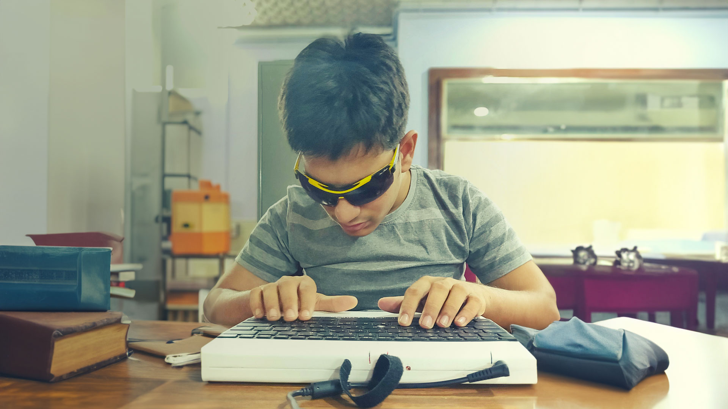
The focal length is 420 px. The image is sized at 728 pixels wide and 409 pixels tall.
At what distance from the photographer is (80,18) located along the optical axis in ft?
4.65

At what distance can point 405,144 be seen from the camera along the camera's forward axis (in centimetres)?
76

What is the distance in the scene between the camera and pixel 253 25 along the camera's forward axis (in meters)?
1.62

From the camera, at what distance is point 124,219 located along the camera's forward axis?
2455mm

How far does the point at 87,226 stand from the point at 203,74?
1.61m

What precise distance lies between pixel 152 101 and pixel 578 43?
115 inches

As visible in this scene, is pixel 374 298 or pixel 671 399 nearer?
pixel 671 399

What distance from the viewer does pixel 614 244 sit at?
2.79 meters

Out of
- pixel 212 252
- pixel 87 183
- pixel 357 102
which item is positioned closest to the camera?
pixel 357 102

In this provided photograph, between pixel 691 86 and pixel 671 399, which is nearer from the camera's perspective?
pixel 671 399

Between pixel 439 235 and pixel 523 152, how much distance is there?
2210 mm

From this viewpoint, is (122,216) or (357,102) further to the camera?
(122,216)

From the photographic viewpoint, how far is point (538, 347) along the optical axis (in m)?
0.44

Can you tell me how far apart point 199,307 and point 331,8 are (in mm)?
1610

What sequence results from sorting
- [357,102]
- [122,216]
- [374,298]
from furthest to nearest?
[122,216] > [374,298] > [357,102]

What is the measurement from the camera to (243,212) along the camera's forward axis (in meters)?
2.41

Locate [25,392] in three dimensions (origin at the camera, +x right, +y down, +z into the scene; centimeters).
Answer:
(-32, 18, 39)

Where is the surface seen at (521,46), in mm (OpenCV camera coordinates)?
(1074, -1079, 2826)

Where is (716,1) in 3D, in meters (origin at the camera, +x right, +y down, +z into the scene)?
(2.34, -1.35, 2.76)

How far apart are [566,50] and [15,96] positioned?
9.83ft

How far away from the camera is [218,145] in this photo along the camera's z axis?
2689 millimetres

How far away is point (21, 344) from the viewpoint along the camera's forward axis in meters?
0.43

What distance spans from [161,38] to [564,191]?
2558 millimetres
